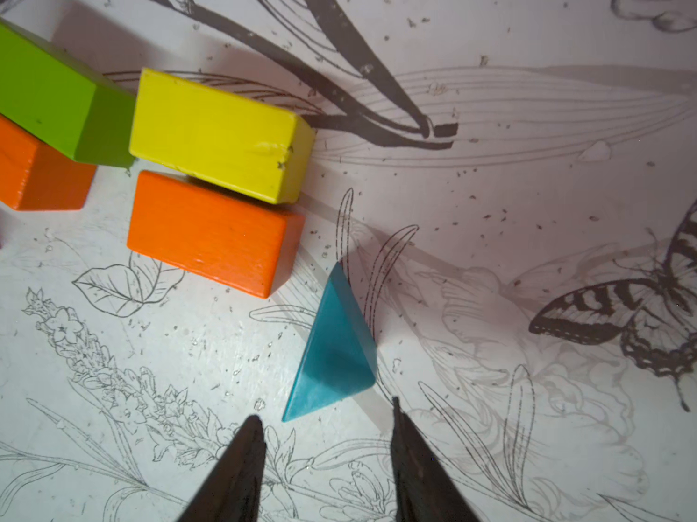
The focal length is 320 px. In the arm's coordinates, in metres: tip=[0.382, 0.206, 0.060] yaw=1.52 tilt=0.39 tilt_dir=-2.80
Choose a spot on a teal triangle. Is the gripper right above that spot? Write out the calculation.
Teal triangle: pixel (338, 366)
Where the gripper would land: (336, 395)
Gap right in the picture ≈ 0.000 m
Gap up in the picture ≈ 0.010 m
Picture right, in the arm's axes = (cos(yaw), sin(yaw)) = (cos(1.52), sin(1.52)) = (0.051, 0.999)
Picture up, in the arm's axes = (-sin(yaw), cos(yaw)) = (-0.999, 0.051)
Move = gap right * picture right + gap up * picture up = 0.000 * (0.051, 0.999) + 0.010 * (-0.999, 0.051) = (-0.010, 0.001) m
Goal = tip + move = (0.382, 0.206) + (-0.010, 0.001) = (0.372, 0.207) m
Distance to move = sqrt((-0.010)^2 + 0.001^2) = 0.010 m
Lined up (within 0.02 m)? 0.010 < 0.02, so yes
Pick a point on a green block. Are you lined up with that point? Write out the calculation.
Green block: pixel (42, 88)
Where the gripper would land: (336, 395)
Gap right in the picture ≈ -0.113 m
Gap up in the picture ≈ 0.105 m
Picture right, in the arm's axes = (cos(yaw), sin(yaw)) = (cos(1.52), sin(1.52)) = (0.051, 0.999)
Picture up, in the arm's axes = (-sin(yaw), cos(yaw)) = (-0.999, 0.051)
Move = gap right * picture right + gap up * picture up = -0.113 * (0.051, 0.999) + 0.105 * (-0.999, 0.051) = (-0.111, -0.108) m
Goal = tip + move = (0.382, 0.206) + (-0.111, -0.108) = (0.271, 0.098) m
Distance to move = sqrt((-0.111)^2 + (-0.108)^2) = 0.155 m
Lined up (within 0.02 m)? 0.155 >= 0.02, so no
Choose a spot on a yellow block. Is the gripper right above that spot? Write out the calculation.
Yellow block: pixel (238, 142)
Where the gripper would land: (336, 395)
Gap right in the picture ≈ -0.036 m
Gap up in the picture ≈ 0.085 m
Picture right, in the arm's axes = (cos(yaw), sin(yaw)) = (cos(1.52), sin(1.52)) = (0.051, 0.999)
Picture up, in the arm's axes = (-sin(yaw), cos(yaw)) = (-0.999, 0.051)
Move = gap right * picture right + gap up * picture up = -0.036 * (0.051, 0.999) + 0.085 * (-0.999, 0.051) = (-0.087, -0.032) m
Goal = tip + move = (0.382, 0.206) + (-0.087, -0.032) = (0.295, 0.174) m
Distance to move = sqrt((-0.087)^2 + (-0.032)^2) = 0.093 m
Lined up (within 0.02 m)? 0.093 >= 0.02, so no
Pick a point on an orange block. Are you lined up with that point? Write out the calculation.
Orange block: pixel (11, 163)
Where the gripper would land: (336, 395)
Gap right in the picture ≈ -0.132 m
Gap up in the picture ≈ 0.080 m
Picture right, in the arm's axes = (cos(yaw), sin(yaw)) = (cos(1.52), sin(1.52)) = (0.051, 0.999)
Picture up, in the arm's axes = (-sin(yaw), cos(yaw)) = (-0.999, 0.051)
Move = gap right * picture right + gap up * picture up = -0.132 * (0.051, 0.999) + 0.080 * (-0.999, 0.051) = (-0.087, -0.128) m
Goal = tip + move = (0.382, 0.206) + (-0.087, -0.128) = (0.295, 0.078) m
Distance to move = sqrt((-0.087)^2 + (-0.128)^2) = 0.155 m
Lined up (within 0.02 m)? 0.155 >= 0.02, so no
